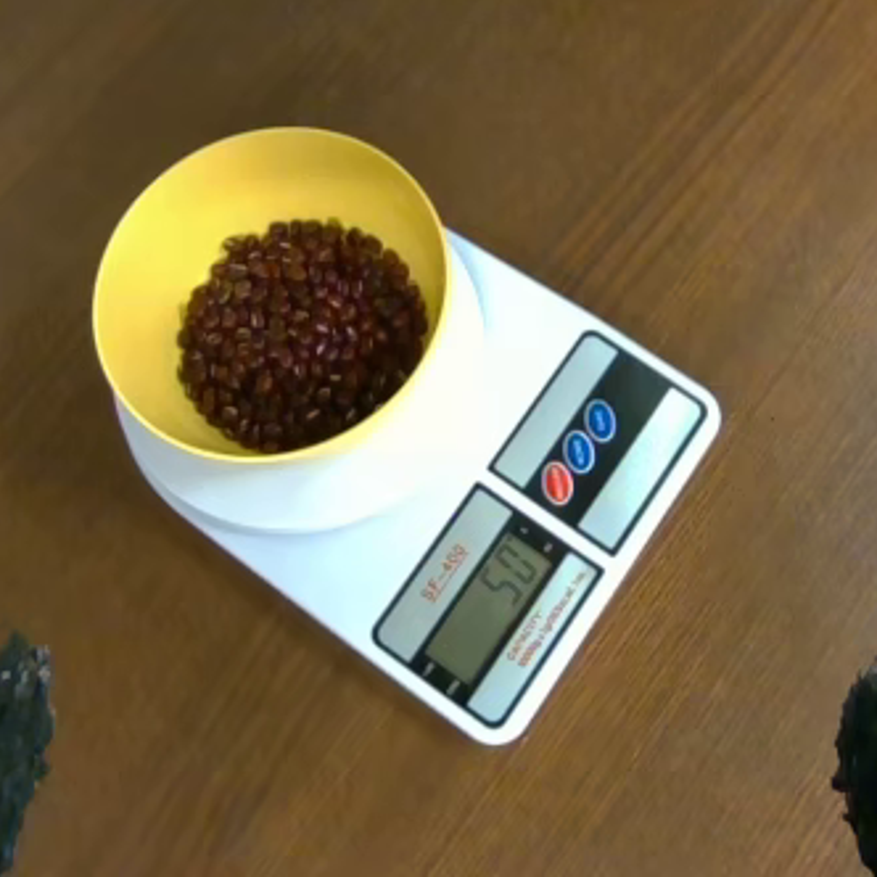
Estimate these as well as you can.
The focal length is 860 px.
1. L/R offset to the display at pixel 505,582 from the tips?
right by 1.7 cm
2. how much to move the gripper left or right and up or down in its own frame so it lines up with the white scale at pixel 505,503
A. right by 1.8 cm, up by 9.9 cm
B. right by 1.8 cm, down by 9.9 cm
B.
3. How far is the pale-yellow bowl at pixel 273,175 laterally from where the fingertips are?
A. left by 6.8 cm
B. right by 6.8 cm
A.
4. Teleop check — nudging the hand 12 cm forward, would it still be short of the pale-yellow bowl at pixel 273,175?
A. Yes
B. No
A.
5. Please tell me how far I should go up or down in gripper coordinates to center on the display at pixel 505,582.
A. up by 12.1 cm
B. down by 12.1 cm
B.
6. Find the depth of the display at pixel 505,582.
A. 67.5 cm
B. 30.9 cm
B.
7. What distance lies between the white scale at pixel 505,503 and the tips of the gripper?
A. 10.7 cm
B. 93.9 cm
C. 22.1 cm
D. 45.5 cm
C.
